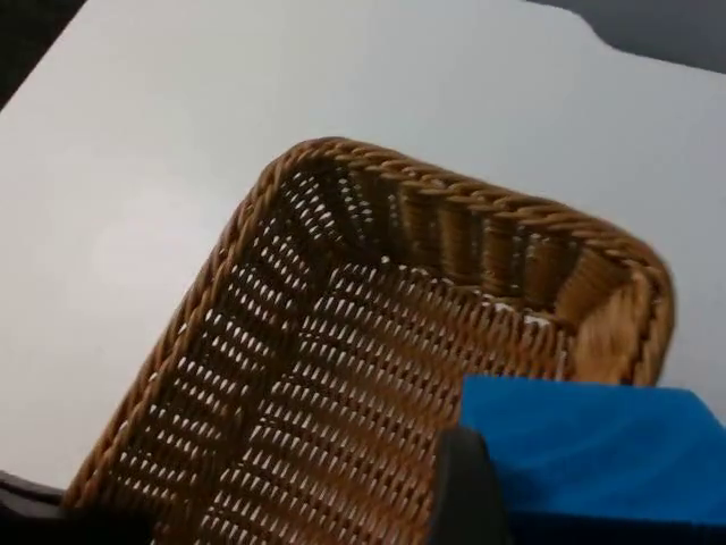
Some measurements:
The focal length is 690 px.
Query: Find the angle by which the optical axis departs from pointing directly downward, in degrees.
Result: 32
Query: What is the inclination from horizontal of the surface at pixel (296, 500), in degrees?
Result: 3
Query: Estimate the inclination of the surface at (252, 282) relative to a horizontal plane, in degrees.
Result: 86
